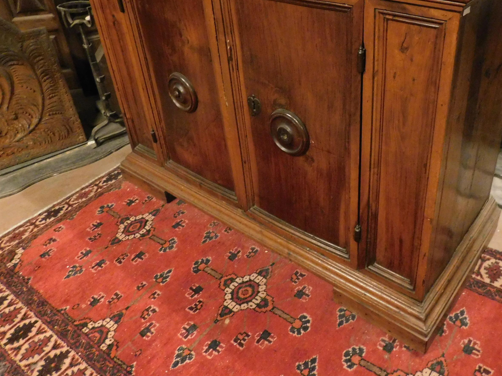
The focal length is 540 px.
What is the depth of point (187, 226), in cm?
194.9
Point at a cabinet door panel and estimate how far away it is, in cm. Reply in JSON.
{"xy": [402, 131], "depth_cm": 123.4}
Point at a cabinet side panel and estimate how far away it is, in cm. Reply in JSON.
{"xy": [479, 111], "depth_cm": 135.2}
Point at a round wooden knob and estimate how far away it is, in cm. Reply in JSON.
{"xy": [289, 132], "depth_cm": 145.6}
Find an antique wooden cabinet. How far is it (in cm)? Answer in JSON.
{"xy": [322, 87], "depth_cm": 132.3}
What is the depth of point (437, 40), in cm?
108.7
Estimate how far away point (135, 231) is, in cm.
193.7
